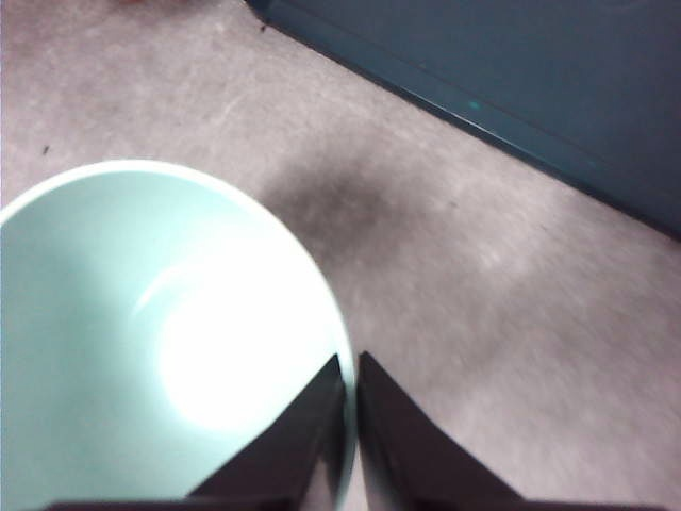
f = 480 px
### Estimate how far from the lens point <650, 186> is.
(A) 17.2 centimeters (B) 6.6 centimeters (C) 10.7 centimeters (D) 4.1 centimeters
A

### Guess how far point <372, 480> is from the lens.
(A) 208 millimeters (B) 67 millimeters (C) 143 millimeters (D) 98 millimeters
D

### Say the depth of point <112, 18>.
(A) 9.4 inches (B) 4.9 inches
A

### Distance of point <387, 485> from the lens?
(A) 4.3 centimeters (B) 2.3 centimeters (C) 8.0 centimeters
C

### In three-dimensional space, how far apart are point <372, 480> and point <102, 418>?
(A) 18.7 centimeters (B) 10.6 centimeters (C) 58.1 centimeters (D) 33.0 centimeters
B

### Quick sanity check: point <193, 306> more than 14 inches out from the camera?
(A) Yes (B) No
B

